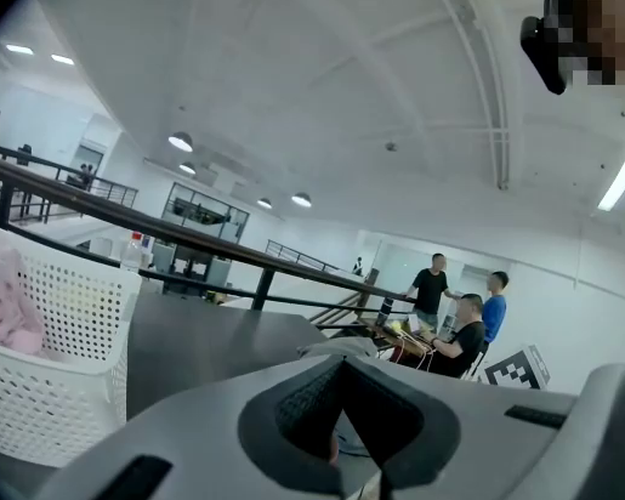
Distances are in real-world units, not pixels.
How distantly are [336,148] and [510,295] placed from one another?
491.8 centimetres

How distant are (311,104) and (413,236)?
3286mm

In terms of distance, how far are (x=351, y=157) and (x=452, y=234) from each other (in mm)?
2789

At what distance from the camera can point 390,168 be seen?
12.553 ft

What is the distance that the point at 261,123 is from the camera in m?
3.82

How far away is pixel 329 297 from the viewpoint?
3428mm

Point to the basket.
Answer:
[47, 370]

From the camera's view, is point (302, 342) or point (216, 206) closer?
point (302, 342)

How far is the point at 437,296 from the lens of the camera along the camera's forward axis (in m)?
2.23

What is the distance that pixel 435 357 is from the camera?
1155mm

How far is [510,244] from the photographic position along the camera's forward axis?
206.9cm

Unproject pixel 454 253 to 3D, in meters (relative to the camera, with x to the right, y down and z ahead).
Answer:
(3.978, 0.020, 4.285)

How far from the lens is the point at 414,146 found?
2.93 metres

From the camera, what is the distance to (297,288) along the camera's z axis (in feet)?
9.95

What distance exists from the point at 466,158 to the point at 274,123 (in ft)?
12.97

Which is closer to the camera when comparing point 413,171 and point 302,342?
point 302,342

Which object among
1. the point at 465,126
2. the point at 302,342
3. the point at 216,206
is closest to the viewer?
the point at 302,342

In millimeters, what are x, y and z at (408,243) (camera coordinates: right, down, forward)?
(3044, -254, 5390)
